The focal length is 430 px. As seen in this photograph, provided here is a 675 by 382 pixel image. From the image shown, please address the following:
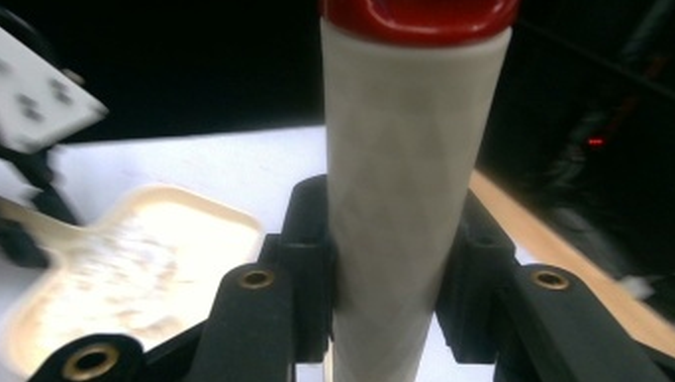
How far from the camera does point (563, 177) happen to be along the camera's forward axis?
179.0 cm

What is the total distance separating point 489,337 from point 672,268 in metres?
1.86

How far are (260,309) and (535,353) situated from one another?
0.04 meters

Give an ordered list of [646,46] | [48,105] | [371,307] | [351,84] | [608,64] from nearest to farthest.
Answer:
1. [351,84]
2. [371,307]
3. [48,105]
4. [608,64]
5. [646,46]

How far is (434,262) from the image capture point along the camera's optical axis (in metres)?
0.08

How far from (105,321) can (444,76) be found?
0.29 meters

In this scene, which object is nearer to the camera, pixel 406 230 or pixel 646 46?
pixel 406 230

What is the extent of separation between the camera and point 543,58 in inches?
51.60

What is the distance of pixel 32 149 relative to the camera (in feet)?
0.70

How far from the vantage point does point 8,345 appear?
24.7 cm

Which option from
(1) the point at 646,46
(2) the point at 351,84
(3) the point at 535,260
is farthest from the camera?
(1) the point at 646,46

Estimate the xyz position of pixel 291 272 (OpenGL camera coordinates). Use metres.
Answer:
(-0.008, -0.015, -0.078)

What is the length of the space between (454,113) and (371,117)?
12mm

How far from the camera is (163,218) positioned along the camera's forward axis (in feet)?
1.17

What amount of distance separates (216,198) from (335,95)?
34.6 cm

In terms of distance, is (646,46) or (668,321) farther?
(646,46)

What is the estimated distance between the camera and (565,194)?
6.038 ft

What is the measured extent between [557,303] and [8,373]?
11.25 inches

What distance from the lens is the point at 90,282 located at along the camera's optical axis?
0.29 metres

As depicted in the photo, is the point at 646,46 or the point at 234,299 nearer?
the point at 234,299

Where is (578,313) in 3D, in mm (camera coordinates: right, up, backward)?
(36, -18, -63)

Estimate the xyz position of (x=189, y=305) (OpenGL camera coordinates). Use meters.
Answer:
(-0.101, -0.079, -0.294)

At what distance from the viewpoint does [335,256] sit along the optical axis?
0.08 meters
